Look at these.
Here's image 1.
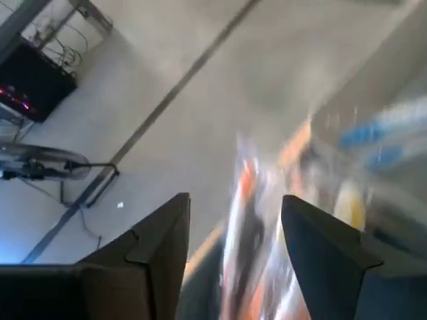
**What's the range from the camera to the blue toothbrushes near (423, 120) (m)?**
0.18 metres

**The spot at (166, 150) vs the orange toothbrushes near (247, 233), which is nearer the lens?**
the orange toothbrushes near (247, 233)

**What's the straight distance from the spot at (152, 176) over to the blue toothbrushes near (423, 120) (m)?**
1.44 metres

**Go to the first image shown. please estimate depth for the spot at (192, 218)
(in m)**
1.31 metres

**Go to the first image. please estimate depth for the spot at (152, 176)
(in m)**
1.54 metres

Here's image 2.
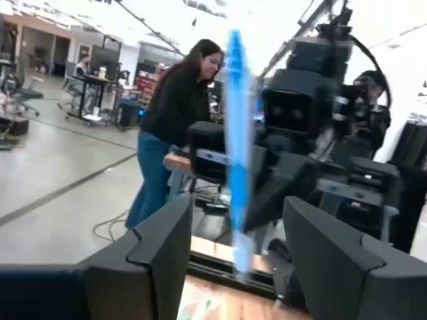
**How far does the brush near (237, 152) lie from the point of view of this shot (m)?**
0.17 metres

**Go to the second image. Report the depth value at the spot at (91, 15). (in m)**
5.21 metres

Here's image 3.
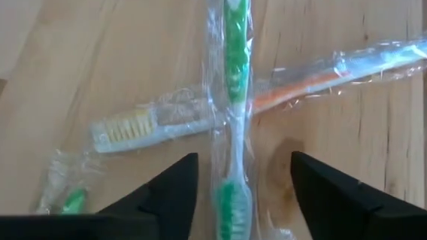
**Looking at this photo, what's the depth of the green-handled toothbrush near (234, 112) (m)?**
0.12 metres

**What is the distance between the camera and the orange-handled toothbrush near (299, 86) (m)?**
0.13 metres

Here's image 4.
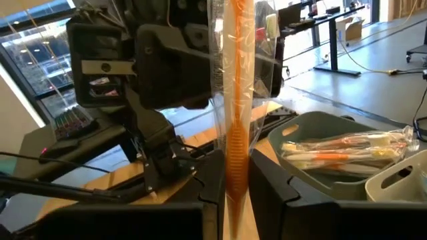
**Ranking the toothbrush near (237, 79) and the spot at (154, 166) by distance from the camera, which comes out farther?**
the spot at (154, 166)

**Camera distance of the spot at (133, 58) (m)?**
0.17 metres

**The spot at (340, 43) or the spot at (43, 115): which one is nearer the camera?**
the spot at (43, 115)

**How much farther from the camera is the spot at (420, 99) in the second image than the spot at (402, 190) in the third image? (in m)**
4.40 metres

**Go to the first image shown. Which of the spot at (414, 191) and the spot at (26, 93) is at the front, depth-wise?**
the spot at (414, 191)

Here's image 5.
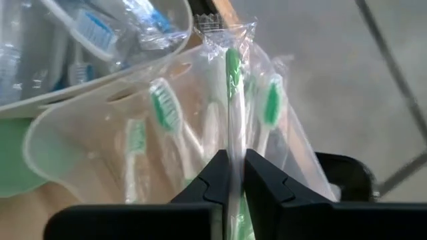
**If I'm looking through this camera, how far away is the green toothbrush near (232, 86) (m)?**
0.11 metres

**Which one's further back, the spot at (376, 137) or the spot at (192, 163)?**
the spot at (376, 137)

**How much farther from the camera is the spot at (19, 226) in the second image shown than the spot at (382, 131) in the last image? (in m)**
0.78 metres

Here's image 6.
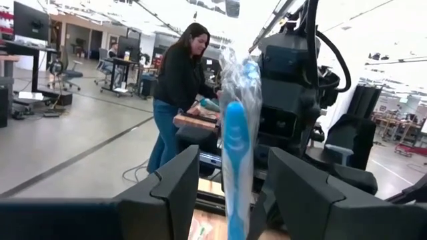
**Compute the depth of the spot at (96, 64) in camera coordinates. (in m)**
5.60 metres

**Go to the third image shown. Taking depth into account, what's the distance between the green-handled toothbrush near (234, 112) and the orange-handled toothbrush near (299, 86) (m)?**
0.04 metres

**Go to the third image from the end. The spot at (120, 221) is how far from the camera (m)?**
0.03 metres

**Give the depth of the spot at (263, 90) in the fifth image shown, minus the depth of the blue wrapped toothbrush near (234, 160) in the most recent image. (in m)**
0.02 metres

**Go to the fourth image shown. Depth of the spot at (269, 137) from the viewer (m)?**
0.44 metres

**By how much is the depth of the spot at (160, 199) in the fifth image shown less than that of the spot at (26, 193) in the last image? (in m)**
1.60 metres

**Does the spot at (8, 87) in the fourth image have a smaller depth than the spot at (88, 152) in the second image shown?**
yes

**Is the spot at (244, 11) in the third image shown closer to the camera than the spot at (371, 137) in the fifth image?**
yes

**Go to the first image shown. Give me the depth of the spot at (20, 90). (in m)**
2.17 metres

